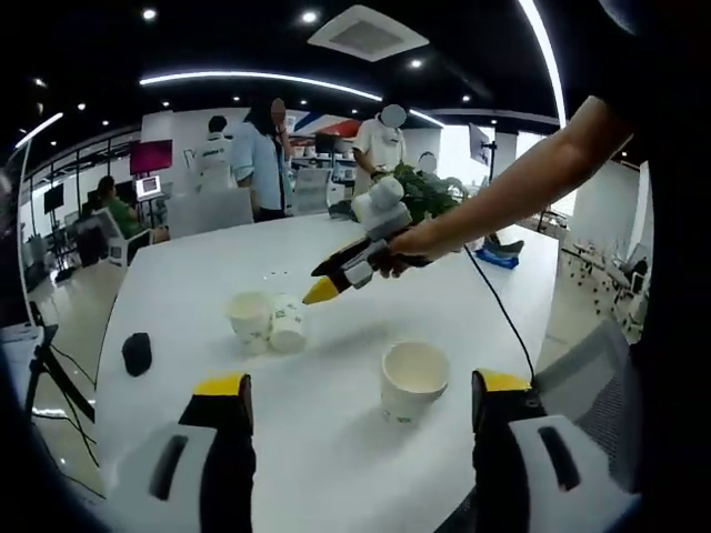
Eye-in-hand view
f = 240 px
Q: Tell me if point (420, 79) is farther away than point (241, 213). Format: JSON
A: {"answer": true}
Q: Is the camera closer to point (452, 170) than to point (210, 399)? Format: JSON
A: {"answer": false}
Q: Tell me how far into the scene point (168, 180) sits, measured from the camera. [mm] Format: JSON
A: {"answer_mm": 2975}
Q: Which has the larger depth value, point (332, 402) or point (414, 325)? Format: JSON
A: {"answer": "point (414, 325)"}
